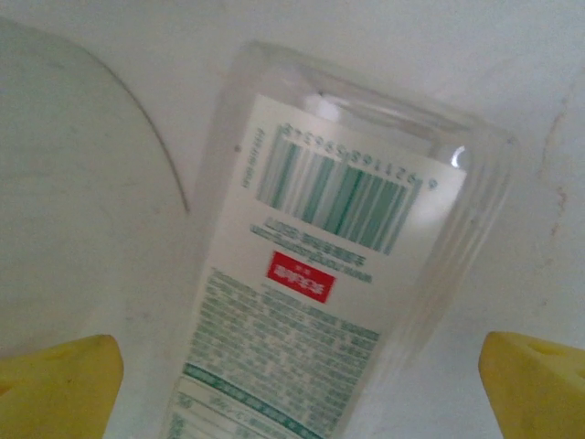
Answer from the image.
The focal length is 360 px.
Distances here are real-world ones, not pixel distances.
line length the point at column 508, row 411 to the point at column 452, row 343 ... 35mm
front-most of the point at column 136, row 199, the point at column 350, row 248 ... The point at column 350, row 248
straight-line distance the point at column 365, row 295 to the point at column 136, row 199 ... 97mm
